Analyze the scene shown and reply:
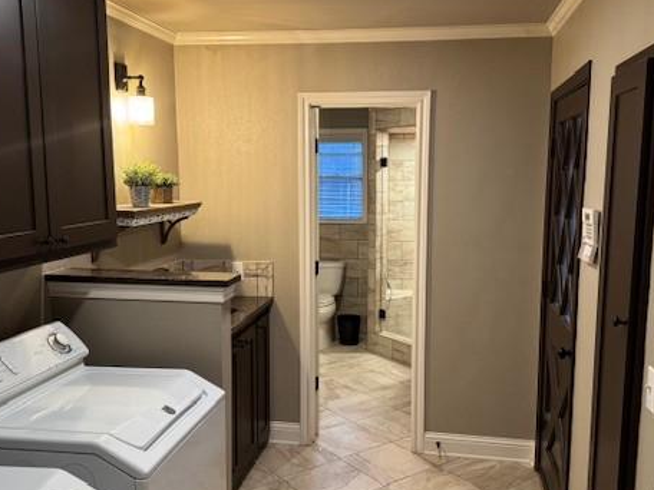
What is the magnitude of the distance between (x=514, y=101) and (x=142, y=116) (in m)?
1.97

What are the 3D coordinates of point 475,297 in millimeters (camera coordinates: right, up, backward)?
(863, -305, -3622)

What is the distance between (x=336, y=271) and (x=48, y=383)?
3.97 meters

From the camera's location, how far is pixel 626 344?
5.96 ft

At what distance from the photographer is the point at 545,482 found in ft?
10.8

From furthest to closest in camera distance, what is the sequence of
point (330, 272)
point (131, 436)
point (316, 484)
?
point (330, 272), point (316, 484), point (131, 436)

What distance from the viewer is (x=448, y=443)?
376 cm

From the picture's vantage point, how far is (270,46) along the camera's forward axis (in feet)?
12.0

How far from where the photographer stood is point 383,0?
9.63ft

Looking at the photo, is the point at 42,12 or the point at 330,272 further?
the point at 330,272

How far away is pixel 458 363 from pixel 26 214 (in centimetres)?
258

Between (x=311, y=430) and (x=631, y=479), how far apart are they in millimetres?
2393

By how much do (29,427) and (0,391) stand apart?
180 millimetres

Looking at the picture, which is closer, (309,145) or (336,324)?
(309,145)

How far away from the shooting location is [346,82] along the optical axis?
143 inches

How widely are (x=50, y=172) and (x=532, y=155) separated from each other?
2.50 meters

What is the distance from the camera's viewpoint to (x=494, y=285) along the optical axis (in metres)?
3.59

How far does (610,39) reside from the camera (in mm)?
2188

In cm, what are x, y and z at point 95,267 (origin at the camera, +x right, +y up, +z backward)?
(-107, -10, -294)

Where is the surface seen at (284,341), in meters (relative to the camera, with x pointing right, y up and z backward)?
(-0.26, -0.60, -3.86)

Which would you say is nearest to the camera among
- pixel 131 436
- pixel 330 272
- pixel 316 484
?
pixel 131 436

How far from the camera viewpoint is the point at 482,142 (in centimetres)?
352
